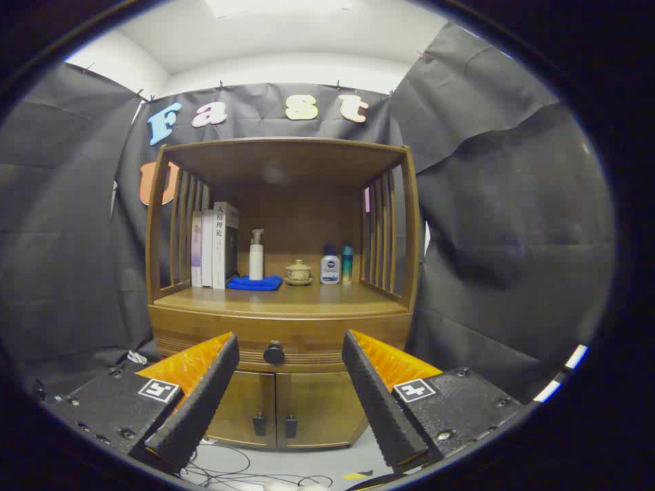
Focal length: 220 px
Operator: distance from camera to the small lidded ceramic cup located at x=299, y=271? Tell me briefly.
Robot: It's roughly 64.0 centimeters from the lens.
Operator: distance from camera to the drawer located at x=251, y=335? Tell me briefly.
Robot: It's roughly 35.1 centimeters from the lens.
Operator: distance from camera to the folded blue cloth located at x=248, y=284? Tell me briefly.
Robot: It's roughly 55.0 centimeters from the lens.
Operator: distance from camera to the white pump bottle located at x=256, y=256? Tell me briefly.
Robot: It's roughly 65.1 centimeters from the lens.
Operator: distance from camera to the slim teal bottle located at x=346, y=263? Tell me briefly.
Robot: It's roughly 71.5 centimeters from the lens.
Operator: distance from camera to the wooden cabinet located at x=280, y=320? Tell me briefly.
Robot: It's roughly 36.1 centimeters from the lens.
